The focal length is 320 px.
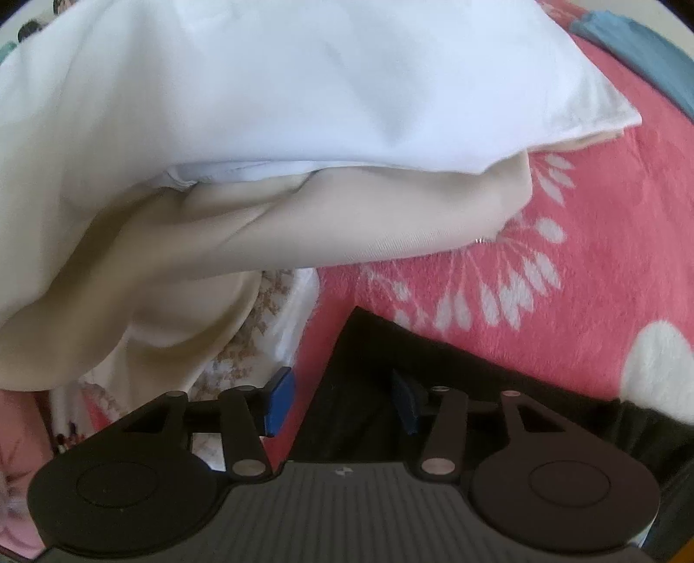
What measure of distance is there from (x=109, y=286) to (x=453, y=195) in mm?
155

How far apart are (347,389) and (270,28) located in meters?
0.142

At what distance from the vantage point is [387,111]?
9.9 cm

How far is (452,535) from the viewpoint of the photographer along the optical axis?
39 millimetres

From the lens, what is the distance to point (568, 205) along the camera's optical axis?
16.3 cm

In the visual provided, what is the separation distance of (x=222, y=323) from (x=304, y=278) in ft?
0.162

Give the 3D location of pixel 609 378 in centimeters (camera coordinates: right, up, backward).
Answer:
(14.5, -4.7, -12.8)

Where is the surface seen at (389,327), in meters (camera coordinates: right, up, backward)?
(0.022, -0.016, -0.156)

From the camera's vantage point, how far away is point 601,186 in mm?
162

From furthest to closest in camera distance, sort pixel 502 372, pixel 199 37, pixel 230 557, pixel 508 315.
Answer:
pixel 508 315 → pixel 502 372 → pixel 199 37 → pixel 230 557

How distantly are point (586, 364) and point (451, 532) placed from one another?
14.7 centimetres

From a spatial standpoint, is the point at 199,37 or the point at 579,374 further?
the point at 579,374

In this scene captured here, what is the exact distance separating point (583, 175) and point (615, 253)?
0.060m

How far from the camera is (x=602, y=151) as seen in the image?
0.169 metres

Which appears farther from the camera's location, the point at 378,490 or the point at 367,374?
the point at 367,374

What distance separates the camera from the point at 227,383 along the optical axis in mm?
155

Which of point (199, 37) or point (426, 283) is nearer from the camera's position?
point (199, 37)

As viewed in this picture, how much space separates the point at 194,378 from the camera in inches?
5.79

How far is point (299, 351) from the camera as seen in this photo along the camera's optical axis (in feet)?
0.553

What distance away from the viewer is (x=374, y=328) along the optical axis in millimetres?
158

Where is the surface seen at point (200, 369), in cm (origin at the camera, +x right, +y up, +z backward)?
(-7.3, -3.8, -14.8)

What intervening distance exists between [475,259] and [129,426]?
171 mm

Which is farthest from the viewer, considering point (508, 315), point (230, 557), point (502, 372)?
point (508, 315)
